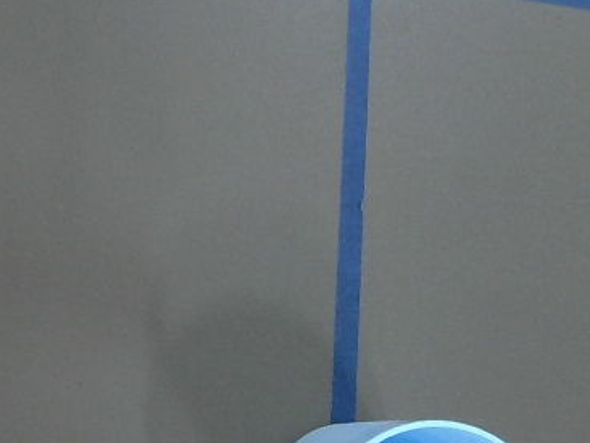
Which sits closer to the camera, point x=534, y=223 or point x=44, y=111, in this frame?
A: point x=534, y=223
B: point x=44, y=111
B
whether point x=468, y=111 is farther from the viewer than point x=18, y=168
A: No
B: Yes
B
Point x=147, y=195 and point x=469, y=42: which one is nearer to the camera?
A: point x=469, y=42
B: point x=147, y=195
B
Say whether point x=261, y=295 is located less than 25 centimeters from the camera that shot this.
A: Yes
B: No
B
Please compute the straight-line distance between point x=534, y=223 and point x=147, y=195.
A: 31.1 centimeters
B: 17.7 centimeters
B
